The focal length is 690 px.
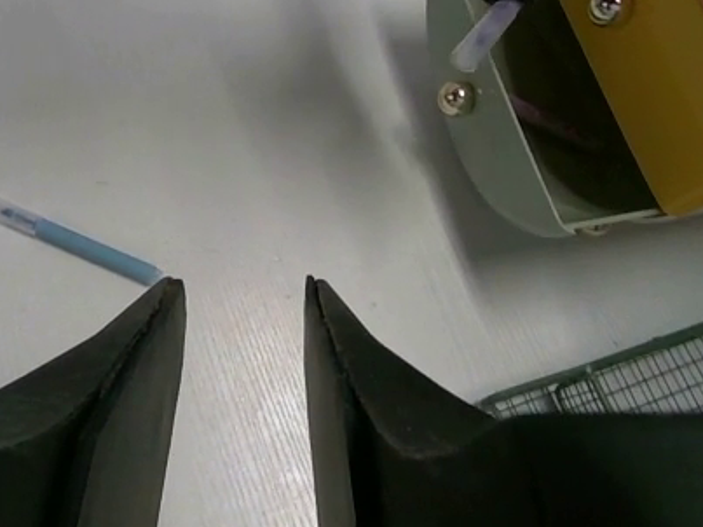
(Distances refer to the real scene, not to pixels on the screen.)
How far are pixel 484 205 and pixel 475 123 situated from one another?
0.224 feet

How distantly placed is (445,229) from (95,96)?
0.25 metres

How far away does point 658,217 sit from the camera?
395 mm

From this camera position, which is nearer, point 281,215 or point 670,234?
point 281,215

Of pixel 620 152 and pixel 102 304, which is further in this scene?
pixel 620 152

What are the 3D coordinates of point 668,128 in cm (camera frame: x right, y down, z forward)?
(16.5, -7.1, 37.1)

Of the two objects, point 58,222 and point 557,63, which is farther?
point 557,63

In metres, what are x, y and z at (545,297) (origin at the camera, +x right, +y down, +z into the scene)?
(0.125, 0.021, 0.464)

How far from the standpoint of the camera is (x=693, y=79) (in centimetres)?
35.2

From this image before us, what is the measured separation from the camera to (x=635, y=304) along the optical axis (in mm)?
476

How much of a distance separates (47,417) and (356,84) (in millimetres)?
448

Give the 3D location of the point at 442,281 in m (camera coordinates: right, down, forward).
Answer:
(0.057, 0.011, 0.451)

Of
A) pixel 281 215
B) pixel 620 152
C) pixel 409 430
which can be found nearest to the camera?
pixel 409 430

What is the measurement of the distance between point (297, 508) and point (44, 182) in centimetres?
25.0

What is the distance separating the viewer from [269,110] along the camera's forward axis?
47.0 cm

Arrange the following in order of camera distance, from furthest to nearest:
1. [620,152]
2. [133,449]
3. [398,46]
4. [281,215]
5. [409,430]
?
[398,46]
[620,152]
[281,215]
[133,449]
[409,430]

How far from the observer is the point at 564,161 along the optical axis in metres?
0.47

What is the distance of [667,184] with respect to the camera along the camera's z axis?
381 mm

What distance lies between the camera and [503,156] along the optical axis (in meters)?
0.41

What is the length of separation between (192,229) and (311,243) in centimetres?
7.6

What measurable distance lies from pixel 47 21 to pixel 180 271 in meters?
0.21

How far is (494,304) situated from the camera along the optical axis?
453 mm

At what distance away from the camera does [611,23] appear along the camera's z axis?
0.38m
